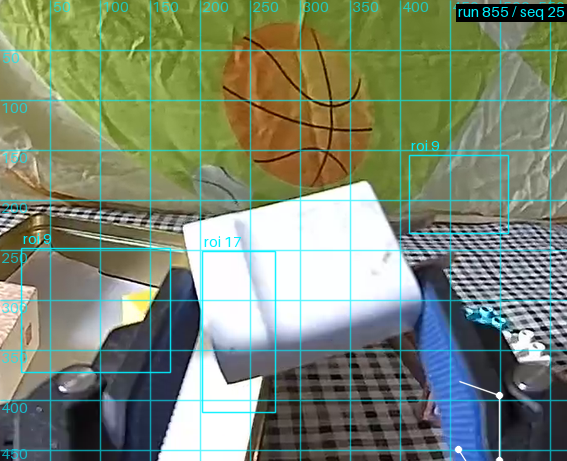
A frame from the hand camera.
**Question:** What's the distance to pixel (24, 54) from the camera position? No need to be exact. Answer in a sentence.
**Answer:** That's 43 centimetres.

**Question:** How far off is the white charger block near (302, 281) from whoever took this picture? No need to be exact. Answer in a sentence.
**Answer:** I'd say 11 centimetres.

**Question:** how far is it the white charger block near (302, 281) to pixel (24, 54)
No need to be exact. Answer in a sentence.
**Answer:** That's roughly 45 centimetres.

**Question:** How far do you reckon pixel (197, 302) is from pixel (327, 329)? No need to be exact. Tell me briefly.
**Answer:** Somewhere around 3 centimetres.

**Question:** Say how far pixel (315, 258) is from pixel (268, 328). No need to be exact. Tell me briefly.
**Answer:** Roughly 2 centimetres in a straight line.

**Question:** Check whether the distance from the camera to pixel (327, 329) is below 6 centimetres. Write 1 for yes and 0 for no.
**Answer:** 0

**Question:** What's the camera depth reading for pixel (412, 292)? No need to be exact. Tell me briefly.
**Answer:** Maybe 11 centimetres.

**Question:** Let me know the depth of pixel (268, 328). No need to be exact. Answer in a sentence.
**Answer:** I'd say 11 centimetres.

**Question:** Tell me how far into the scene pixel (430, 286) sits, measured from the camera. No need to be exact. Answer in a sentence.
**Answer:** It's roughly 11 centimetres from the lens.

